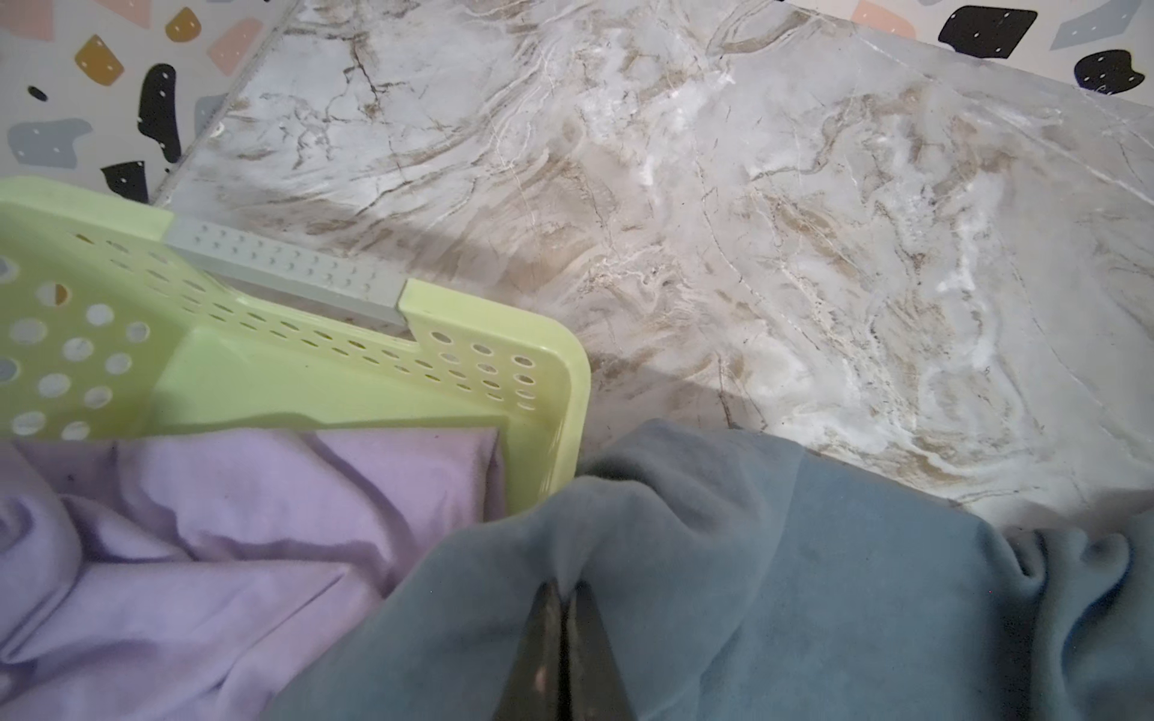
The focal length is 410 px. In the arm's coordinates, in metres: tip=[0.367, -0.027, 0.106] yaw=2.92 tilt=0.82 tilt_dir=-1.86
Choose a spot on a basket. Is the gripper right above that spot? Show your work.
Basket: at (138, 349)
Going straight down, the gripper lands at: (550, 575)
Offset right in the picture ≈ -0.189 m
Offset up in the picture ≈ 0.092 m
Picture right, in the arm's axes = (cos(yaw), sin(yaw)) = (cos(2.92), sin(2.92)) = (-0.976, 0.220)
Picture up, in the arm's axes = (-sin(yaw), cos(yaw)) = (-0.220, -0.976)
Move = offset right × picture right + offset up × picture up = -0.189 × (-0.976, 0.220) + 0.092 × (-0.220, -0.976) = (0.164, -0.131) m
Target = tip + move = (0.367, -0.027) + (0.164, -0.131) = (0.531, -0.158) m
Length of the move = √(0.164² + (-0.131)²) = 0.210 m
Lined up (within 0.02 m)? 0.210 ≥ 0.02, so no
